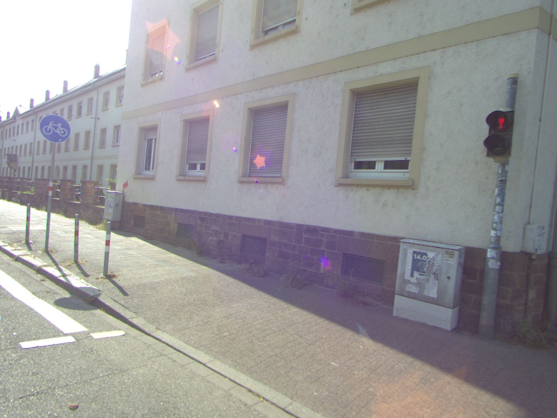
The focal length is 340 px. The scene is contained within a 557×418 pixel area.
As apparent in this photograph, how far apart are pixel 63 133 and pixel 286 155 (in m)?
4.98

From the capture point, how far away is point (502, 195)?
4392 mm

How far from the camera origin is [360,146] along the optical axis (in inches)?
244

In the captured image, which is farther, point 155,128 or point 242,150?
point 155,128

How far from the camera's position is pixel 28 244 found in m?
8.18

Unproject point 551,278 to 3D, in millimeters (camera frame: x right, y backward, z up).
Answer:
(3797, -4757, -928)

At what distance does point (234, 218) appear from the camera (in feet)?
26.3

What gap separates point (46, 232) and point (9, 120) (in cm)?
5553

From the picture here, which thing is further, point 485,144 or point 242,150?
point 242,150

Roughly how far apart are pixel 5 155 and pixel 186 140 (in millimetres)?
62558

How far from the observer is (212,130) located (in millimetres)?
8841

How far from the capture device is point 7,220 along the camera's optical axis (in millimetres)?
12426

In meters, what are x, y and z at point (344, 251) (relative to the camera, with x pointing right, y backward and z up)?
(1.17, -6.01, -0.72)

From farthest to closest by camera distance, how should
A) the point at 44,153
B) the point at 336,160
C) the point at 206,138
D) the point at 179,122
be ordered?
the point at 44,153 > the point at 179,122 > the point at 206,138 > the point at 336,160

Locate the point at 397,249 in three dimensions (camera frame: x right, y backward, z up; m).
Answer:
(1.88, -5.39, -0.61)

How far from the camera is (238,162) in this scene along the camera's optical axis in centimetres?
810

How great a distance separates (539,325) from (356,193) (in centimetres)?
316

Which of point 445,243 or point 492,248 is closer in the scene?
point 492,248

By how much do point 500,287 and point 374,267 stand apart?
70.9 inches

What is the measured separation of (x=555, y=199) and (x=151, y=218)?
32.0 ft

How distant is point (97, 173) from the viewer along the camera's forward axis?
2930 centimetres

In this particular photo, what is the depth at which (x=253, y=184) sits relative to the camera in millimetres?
7714

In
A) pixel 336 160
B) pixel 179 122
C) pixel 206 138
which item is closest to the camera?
pixel 336 160
